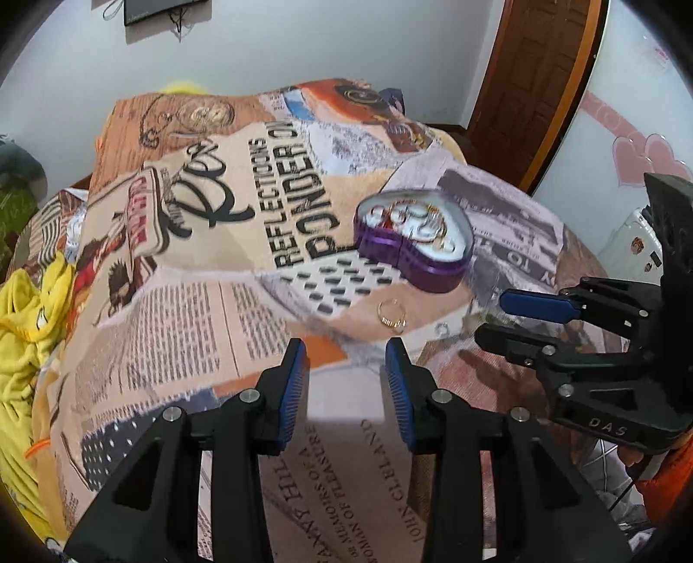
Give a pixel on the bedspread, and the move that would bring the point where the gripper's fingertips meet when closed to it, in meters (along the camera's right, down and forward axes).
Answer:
[208, 269], offset (-0.106, -0.043, 0.053)

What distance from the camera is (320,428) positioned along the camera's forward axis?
0.113 m

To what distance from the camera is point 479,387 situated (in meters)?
0.149

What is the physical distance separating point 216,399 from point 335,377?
0.209 feet

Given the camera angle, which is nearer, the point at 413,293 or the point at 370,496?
the point at 370,496

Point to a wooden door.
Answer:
[533, 78]

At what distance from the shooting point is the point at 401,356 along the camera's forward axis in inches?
4.13

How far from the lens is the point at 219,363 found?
4.93 inches

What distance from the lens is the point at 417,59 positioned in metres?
1.242

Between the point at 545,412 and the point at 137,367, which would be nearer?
the point at 137,367

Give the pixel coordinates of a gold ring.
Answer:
(391, 314)

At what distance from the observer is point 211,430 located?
0.065 meters

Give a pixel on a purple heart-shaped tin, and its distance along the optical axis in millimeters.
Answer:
(414, 253), 186 millimeters

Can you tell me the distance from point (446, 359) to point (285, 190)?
22.6 centimetres

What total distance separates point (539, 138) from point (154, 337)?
206.0cm

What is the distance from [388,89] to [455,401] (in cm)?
160.6

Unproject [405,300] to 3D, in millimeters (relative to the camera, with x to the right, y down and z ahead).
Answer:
(43, 16, 195)

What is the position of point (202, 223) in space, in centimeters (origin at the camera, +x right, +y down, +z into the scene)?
(-13.6, -5.2, 21.9)

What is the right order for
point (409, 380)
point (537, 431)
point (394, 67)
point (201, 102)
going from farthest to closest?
1. point (394, 67)
2. point (201, 102)
3. point (409, 380)
4. point (537, 431)

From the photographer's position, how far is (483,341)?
0.140m

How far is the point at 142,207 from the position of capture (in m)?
0.236
